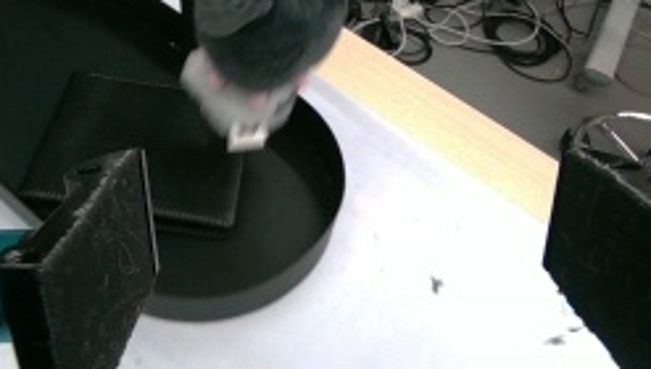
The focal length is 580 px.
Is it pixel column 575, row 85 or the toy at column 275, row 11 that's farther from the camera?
Pixel column 575, row 85.
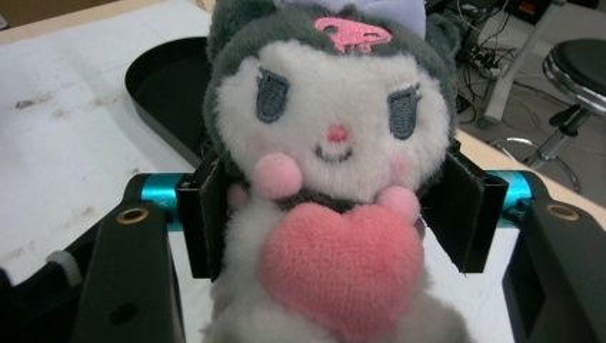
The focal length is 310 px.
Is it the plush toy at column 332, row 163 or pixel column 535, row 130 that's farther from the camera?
Pixel column 535, row 130.
